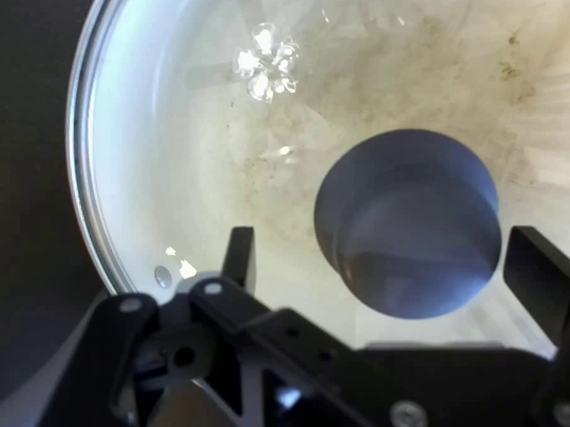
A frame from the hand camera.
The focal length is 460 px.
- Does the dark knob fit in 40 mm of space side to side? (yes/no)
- No
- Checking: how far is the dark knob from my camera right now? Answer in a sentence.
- It's about 140 mm away.
